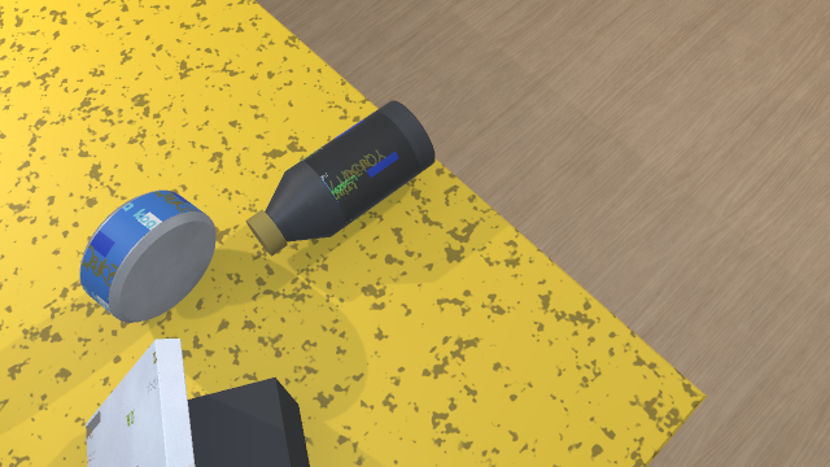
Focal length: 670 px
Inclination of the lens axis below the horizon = 64°
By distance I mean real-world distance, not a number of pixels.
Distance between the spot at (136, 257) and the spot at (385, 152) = 172 mm
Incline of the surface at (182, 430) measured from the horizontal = 37°
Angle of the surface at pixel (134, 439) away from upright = 37°
